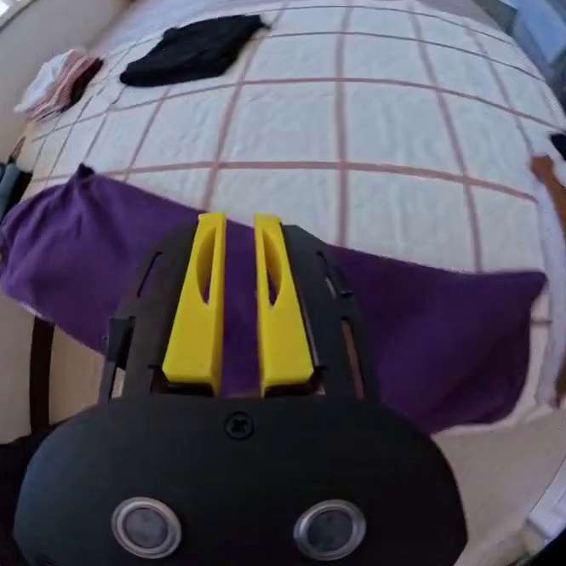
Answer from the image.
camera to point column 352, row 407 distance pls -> 55 millimeters
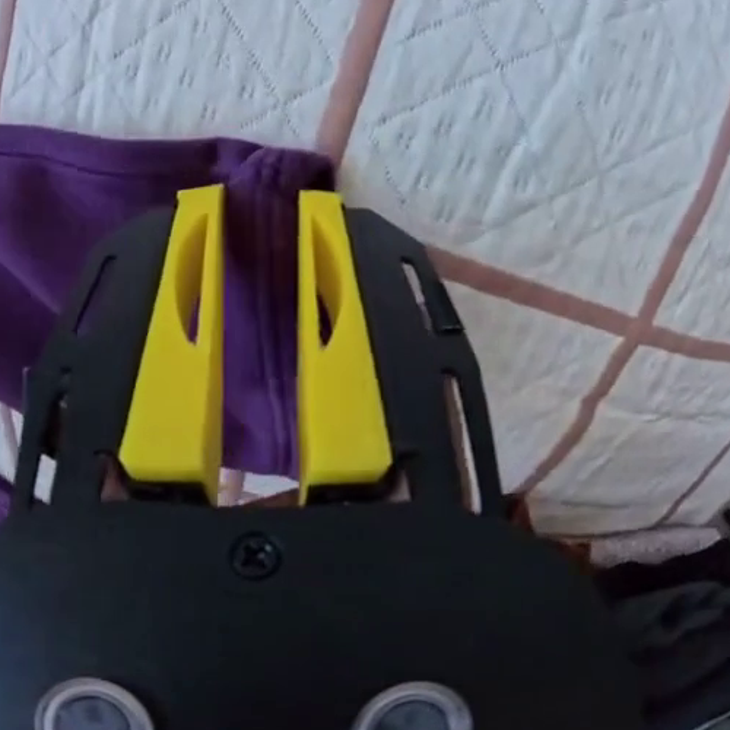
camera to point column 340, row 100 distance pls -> 122 millimeters
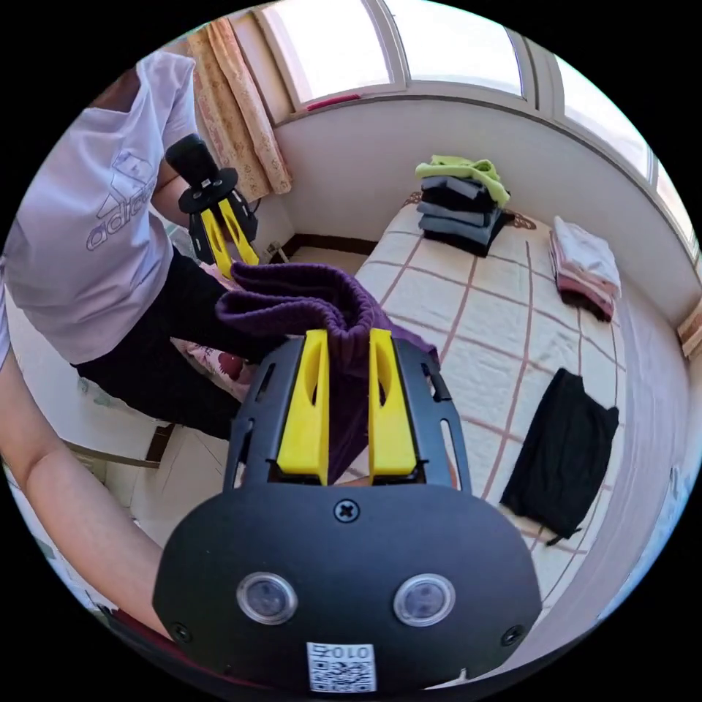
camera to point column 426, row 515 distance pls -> 43 millimeters
